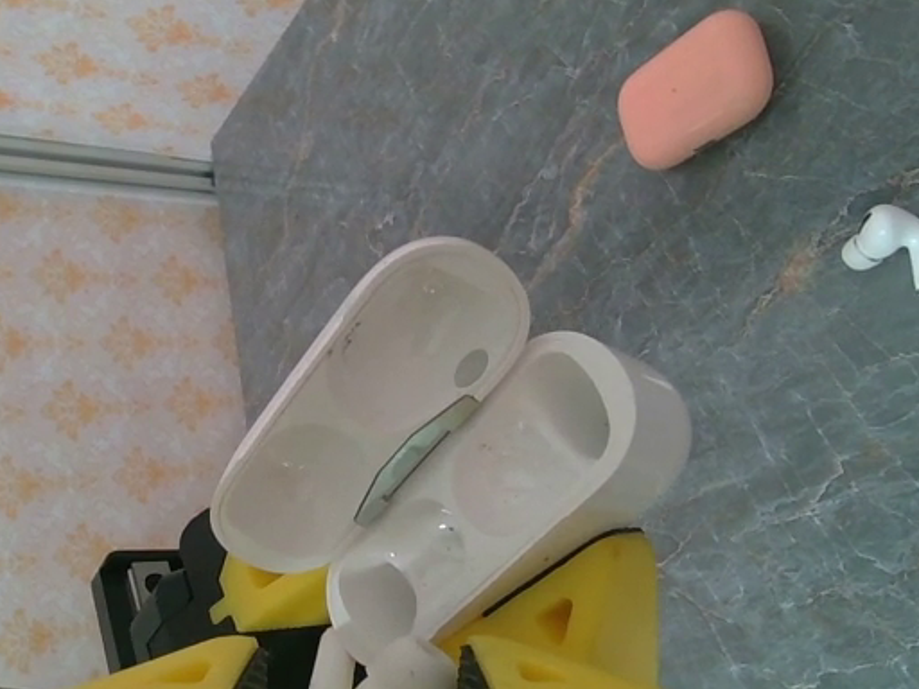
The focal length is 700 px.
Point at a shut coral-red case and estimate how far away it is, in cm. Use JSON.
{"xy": [695, 90], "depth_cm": 27.1}
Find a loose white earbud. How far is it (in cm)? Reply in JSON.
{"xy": [885, 243], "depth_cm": 22.9}
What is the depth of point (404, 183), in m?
0.469
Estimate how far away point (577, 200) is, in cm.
34.8
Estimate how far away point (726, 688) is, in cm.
29.6
